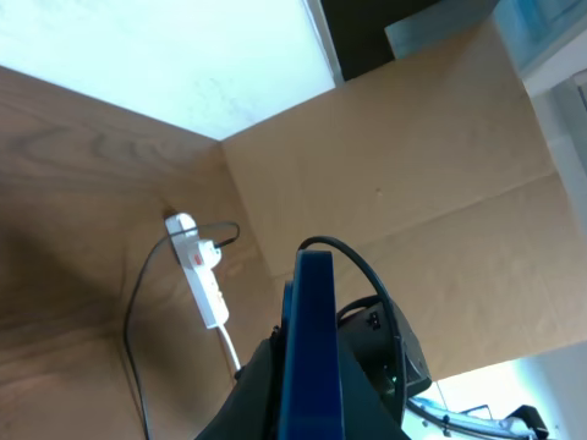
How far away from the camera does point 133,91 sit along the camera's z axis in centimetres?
66.6

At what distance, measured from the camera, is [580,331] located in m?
0.90

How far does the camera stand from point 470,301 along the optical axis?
0.97m

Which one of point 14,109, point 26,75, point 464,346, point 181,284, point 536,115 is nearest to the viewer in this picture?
point 14,109

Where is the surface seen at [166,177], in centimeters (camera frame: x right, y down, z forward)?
(-23.9, -8.0, 76.2)

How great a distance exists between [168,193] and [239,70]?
261mm

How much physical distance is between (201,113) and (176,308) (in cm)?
44.3

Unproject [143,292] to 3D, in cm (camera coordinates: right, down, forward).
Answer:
(-21.3, 10.4, 57.3)

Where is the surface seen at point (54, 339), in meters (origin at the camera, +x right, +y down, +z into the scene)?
(-0.242, 0.121, 0.408)

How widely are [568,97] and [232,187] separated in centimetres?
297.8

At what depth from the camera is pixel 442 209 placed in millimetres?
973

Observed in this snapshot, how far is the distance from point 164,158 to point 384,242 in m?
0.57

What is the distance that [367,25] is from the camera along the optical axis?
35.10 inches

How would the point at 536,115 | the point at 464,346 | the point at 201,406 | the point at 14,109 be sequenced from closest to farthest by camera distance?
the point at 14,109
the point at 201,406
the point at 536,115
the point at 464,346

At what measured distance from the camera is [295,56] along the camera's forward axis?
0.76m

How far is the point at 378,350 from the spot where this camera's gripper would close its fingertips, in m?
0.18

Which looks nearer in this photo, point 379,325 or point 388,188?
point 379,325

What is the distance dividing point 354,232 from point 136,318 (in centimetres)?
62.7

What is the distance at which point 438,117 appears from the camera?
0.96m

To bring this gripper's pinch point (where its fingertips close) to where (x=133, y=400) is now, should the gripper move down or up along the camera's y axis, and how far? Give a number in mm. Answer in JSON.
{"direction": "down", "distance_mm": 181}

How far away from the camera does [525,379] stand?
2.85 meters

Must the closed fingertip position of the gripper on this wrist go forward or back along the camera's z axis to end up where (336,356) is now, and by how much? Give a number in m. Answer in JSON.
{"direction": "back", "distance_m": 0.019}

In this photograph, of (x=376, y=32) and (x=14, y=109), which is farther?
(x=376, y=32)

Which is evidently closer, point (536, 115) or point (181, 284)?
point (181, 284)

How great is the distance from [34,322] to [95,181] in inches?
9.11

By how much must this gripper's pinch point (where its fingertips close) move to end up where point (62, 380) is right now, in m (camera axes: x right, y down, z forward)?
(-0.231, 0.126, 0.304)

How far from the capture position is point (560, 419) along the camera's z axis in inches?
110.34
